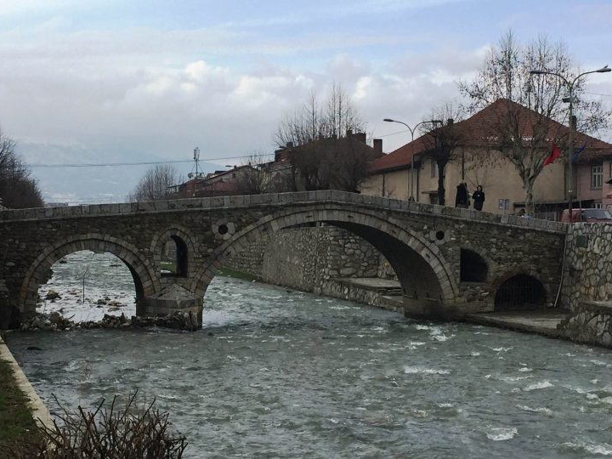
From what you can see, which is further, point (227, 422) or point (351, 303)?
point (351, 303)

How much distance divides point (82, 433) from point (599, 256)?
23.2 metres

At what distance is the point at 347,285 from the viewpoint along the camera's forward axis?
116 ft

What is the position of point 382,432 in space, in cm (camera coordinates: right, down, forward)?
(115, 303, 1284)

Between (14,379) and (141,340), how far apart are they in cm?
1294

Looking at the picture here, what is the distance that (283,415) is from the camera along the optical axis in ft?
45.8

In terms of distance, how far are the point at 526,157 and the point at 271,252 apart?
551 inches

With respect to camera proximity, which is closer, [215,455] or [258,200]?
[215,455]

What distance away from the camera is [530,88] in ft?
114

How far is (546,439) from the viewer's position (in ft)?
40.6

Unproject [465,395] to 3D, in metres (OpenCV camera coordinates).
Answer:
(2.89, 3.01, 15.61)

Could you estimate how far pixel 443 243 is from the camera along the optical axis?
27741 mm

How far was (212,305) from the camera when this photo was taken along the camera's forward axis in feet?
105

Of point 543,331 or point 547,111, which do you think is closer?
point 543,331

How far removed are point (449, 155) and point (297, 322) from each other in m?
13.8

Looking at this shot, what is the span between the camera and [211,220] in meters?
25.7

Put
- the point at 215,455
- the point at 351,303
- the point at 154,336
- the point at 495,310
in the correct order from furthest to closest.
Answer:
1. the point at 351,303
2. the point at 495,310
3. the point at 154,336
4. the point at 215,455

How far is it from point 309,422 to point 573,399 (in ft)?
16.3

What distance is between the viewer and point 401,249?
28.6 m

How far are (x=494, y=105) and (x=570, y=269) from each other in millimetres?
10800

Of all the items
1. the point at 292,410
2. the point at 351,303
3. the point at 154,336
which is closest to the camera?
the point at 292,410

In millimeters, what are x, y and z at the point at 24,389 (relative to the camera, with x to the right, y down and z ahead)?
(-2837, 1613, 8642)

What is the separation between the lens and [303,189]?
45.2 meters
